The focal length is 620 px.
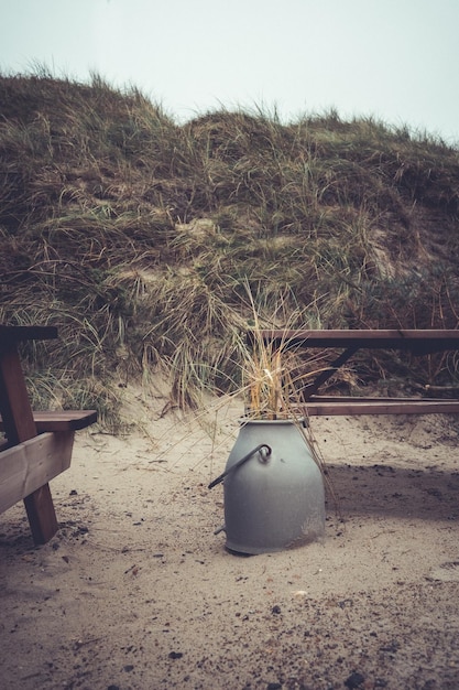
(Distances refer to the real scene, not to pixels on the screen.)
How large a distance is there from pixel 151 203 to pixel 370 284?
2.61m

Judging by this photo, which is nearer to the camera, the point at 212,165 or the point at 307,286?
the point at 307,286

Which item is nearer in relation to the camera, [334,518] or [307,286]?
[334,518]

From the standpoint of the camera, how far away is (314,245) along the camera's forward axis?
5.96m

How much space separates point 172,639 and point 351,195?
6067mm

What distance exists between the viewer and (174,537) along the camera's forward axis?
2766mm

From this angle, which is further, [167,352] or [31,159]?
[31,159]

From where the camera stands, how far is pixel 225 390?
4.82 m

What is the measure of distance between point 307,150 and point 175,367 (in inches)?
156

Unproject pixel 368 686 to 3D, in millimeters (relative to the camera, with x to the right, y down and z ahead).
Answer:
(318, 781, 1433)

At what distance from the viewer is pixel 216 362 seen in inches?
195

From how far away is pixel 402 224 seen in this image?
22.8 feet

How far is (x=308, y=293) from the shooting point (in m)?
5.54

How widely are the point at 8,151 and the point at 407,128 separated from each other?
5.37 m

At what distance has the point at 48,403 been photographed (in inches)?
175

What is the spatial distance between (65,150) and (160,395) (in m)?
3.76

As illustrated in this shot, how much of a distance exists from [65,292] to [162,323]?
0.90 meters

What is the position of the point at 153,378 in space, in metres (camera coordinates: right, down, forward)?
(-0.59, 0.26, 4.88)

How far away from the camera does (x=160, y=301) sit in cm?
525

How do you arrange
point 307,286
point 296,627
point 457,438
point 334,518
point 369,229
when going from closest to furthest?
point 296,627
point 334,518
point 457,438
point 307,286
point 369,229

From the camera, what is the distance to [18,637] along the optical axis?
1.83 metres

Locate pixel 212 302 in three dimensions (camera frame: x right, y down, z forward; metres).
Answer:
(-0.14, -0.35, 5.21)

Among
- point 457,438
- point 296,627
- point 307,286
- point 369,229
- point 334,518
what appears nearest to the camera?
point 296,627
